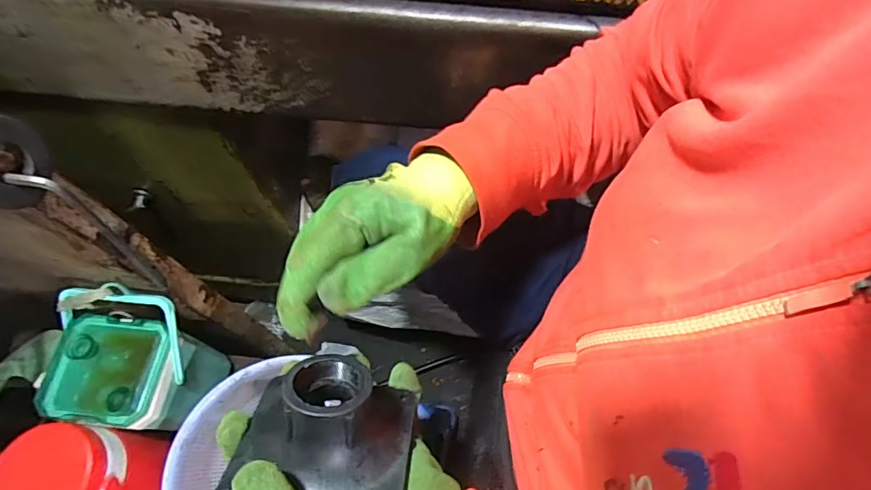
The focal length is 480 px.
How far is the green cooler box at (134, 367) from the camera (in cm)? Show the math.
Edges: (45, 369), (233, 367)
Physical span ≈ 23.4 cm
Span in pixels = √((233 - 45)² + (369 - 367)²) = 188 px
Depth = focal length × physical span / span in pixels = 480 × 23.4 / 188 = 59.7 cm
